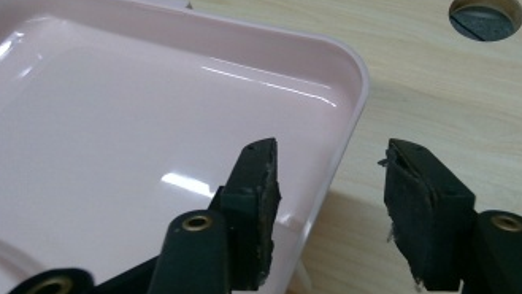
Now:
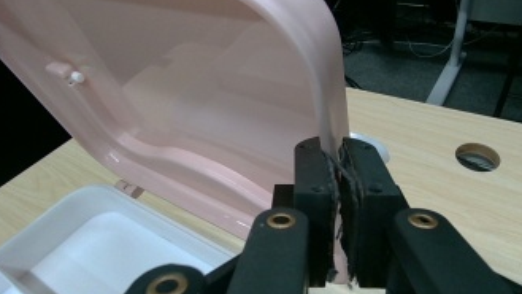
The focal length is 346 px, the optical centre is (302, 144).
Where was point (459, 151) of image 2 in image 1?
[455, 7]
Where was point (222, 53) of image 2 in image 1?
out of view
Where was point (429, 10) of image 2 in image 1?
out of view
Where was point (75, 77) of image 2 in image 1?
out of view
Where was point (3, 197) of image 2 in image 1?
out of view
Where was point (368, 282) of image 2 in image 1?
on the gripper
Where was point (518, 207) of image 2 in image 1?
out of view
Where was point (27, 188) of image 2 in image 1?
out of view
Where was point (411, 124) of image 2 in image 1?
out of view
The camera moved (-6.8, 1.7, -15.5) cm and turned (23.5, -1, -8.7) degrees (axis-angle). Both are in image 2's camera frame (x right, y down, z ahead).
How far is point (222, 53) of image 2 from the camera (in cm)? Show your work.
In image 1: out of view, so can't triangulate
Depth by eye ≈ 14.1 cm
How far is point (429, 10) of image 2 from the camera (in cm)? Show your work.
In image 1: out of view, so can't triangulate
Depth by eye ≈ 201.6 cm
